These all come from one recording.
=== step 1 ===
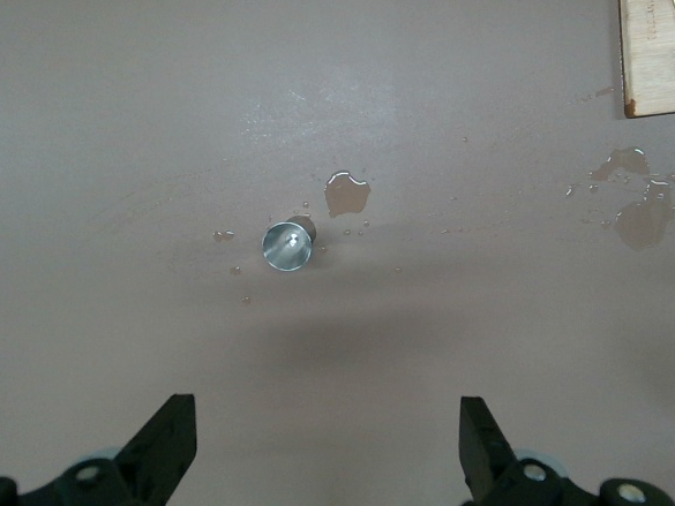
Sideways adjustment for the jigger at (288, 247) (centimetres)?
left by 5.8 cm
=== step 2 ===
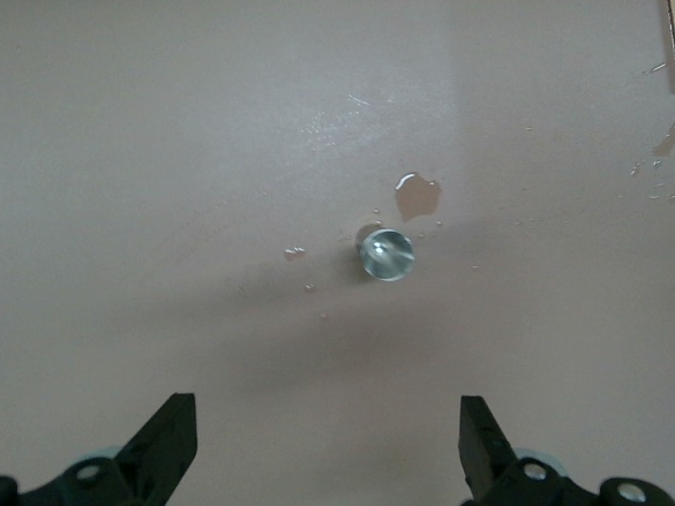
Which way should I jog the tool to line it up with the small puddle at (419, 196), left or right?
right
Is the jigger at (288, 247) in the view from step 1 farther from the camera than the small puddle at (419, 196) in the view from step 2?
no
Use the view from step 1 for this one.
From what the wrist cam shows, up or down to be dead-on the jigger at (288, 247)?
up
